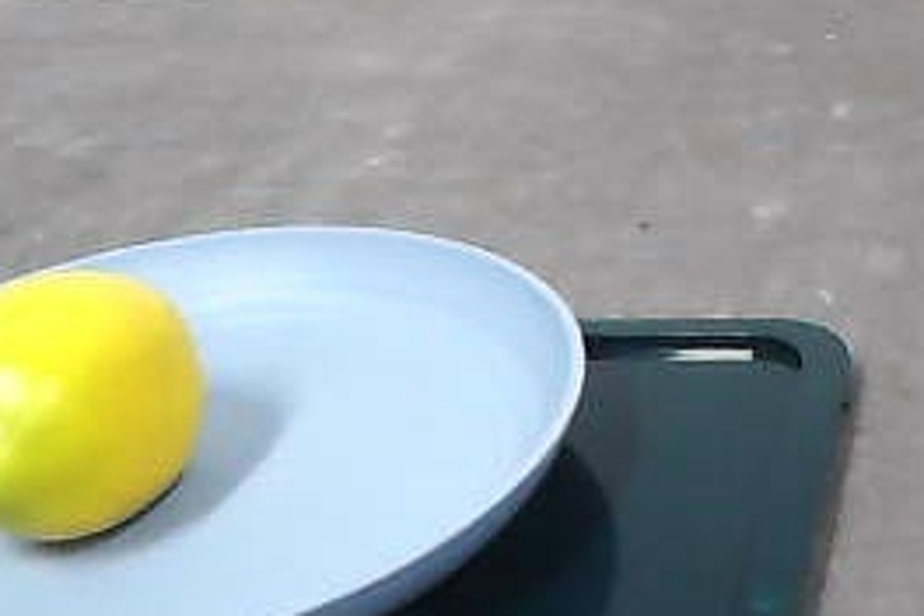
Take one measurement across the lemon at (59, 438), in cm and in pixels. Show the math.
Actual size ≈ 6.3 cm
Opposite edges: (59, 271), (59, 544)
Size in the image = 544 - 271 = 273 px
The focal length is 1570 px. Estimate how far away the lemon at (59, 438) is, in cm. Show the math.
Depth = focal length * actual size / size in the image = 1570 * 6.3 / 273 = 36.2 cm
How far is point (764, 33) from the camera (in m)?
0.633
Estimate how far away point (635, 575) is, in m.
0.344
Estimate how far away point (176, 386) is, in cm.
36.2
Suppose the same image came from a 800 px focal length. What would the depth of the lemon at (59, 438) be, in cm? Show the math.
Depth = focal length * actual size / size in the image = 800 * 6.3 / 273 = 18.5 cm
